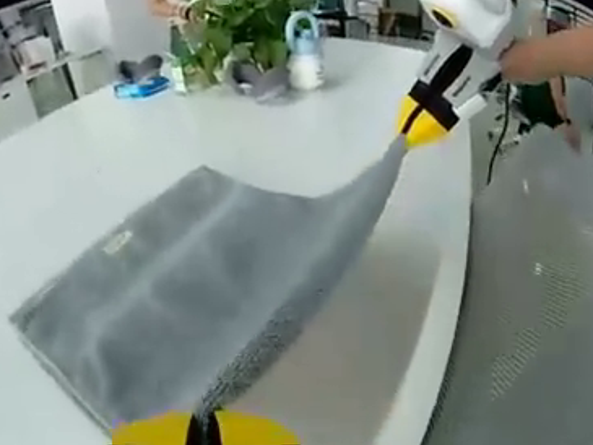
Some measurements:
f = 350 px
**Need depth of the jug at (306, 26) from the camera. Use inches. No need to be exact.**
about 31 in

**Need depth of pixel (489, 353) from the camera. Use inches. No need to be exact.**
about 11 in

**Need depth of pixel (335, 140) from the camera. Use inches. No need to be exact.**
about 24 in

**Need depth of pixel (132, 69) from the camera. Use inches. No need to be exact.**
about 36 in

**Need depth of pixel (450, 273) from the camera. Use inches. No need to be exact.**
about 14 in

**Need depth of pixel (501, 231) from the camera. Use inches. No need to be exact.**
about 15 in

